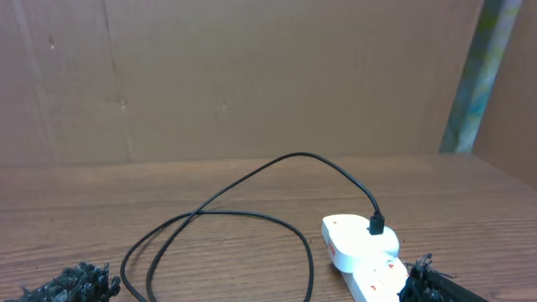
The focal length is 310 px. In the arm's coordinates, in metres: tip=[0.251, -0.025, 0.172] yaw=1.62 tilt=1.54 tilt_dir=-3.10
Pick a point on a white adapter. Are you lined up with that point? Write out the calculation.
White adapter: pixel (362, 252)
Spot straight below the gripper: below the picture
Gap right in the picture ≈ 0.104 m
Gap up in the picture ≈ 0.168 m
Picture right, in the arm's axes = (cos(yaw), sin(yaw)) = (cos(1.62), sin(1.62)) = (-0.049, 0.999)
Picture up, in the arm's axes = (-sin(yaw), cos(yaw)) = (-0.999, -0.049)
Move = gap right · picture right + gap up · picture up = 0.104 · (-0.049, 0.999) + 0.168 · (-0.999, -0.049) = (-0.173, 0.096) m
Goal = tip + move = (0.251, -0.025) + (-0.173, 0.096) = (0.078, 0.071) m
Distance to move = √((-0.173)² + 0.096²) = 0.198 m
Lined up (within 0.02 m)? 0.198 ≥ 0.02, so no
